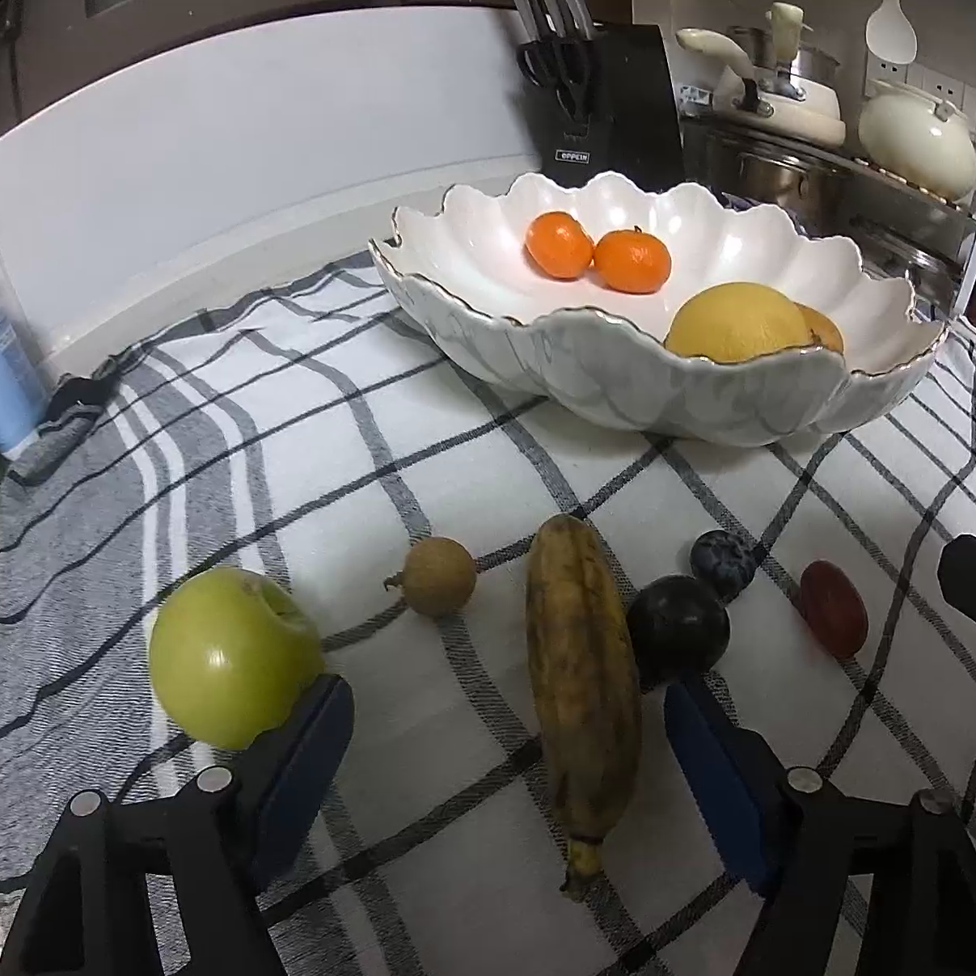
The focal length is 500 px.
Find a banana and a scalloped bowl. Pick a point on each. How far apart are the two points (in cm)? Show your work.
Banana: pixel (579, 644), depth ≈ 11.1 cm
Scalloped bowl: pixel (584, 344), depth ≈ 12.8 cm
Offset in the image plane ≈ 7.8 cm
Depth offset = 12.8 - 11.1 = 1.7 cm
Distance = √(offset in the image plane² + depth offset²) = √(7.8² + 1.7²) = 8.0 cm
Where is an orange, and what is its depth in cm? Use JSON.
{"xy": [556, 242], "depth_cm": 25.9}
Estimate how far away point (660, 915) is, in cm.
9.3
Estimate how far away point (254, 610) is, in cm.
10.7
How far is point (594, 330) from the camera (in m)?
0.120
